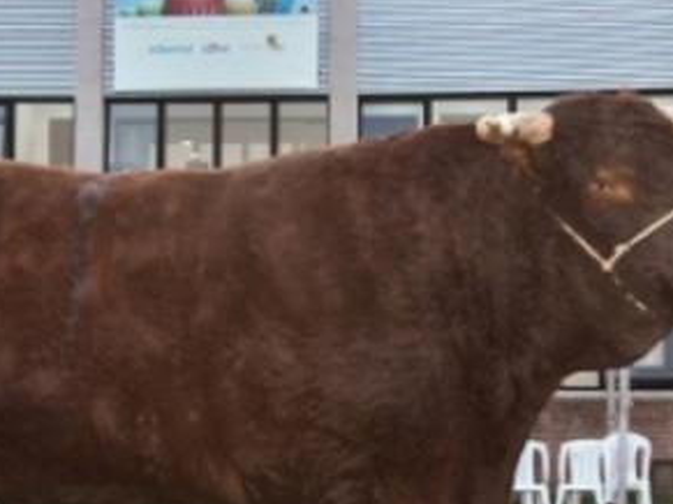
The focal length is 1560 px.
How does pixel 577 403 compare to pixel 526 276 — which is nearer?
pixel 526 276

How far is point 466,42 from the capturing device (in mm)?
22495

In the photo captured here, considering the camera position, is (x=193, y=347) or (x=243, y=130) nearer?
(x=193, y=347)

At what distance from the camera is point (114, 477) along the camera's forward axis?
535 cm

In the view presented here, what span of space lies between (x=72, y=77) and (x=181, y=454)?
1807cm

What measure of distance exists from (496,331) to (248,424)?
0.89 m

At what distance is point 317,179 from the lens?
5443 millimetres

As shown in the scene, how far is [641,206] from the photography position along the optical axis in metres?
4.94

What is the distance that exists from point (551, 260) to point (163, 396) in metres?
1.37

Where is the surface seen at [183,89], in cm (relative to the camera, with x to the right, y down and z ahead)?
(-220, -234, 2259)

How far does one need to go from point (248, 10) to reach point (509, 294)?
18.0 meters

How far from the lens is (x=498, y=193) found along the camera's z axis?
5263mm

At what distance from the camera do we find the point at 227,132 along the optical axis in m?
22.7

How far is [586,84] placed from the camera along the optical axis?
2249cm

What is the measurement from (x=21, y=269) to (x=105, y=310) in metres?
0.35

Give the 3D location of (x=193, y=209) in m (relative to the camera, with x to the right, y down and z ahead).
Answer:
(-0.50, -0.15, 5.46)

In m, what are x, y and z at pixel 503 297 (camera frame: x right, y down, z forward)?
(0.56, 0.15, 5.23)

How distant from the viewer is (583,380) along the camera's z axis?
21.9 metres

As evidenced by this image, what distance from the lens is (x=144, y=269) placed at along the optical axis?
210 inches

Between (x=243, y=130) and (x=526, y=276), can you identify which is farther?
(x=243, y=130)

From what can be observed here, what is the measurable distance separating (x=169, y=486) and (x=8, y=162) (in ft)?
4.78
